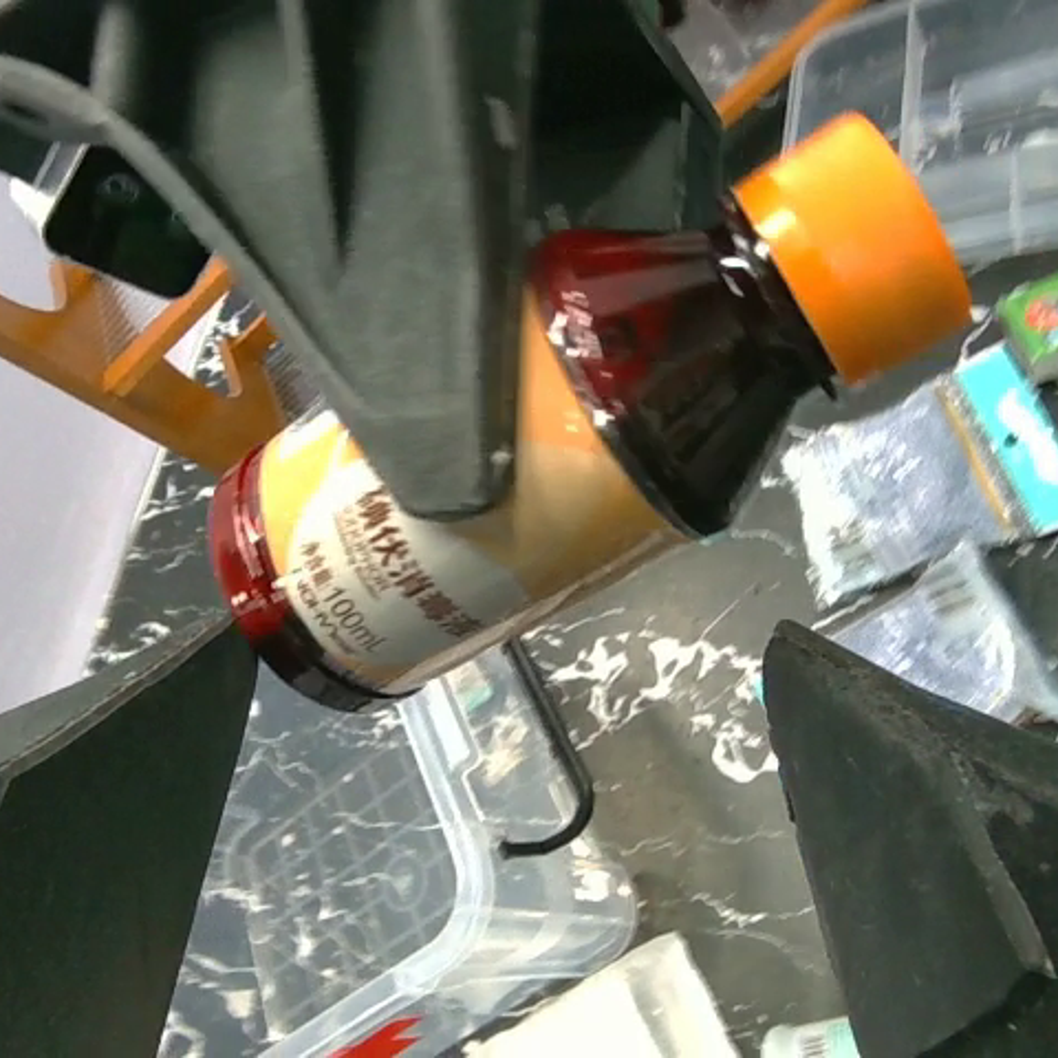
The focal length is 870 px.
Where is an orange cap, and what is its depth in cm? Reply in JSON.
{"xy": [847, 221], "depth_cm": 9.1}
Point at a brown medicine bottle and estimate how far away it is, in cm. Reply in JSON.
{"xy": [671, 347], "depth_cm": 9.7}
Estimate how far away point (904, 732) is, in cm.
9.5
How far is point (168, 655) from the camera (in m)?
0.123
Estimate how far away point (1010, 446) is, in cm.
32.9
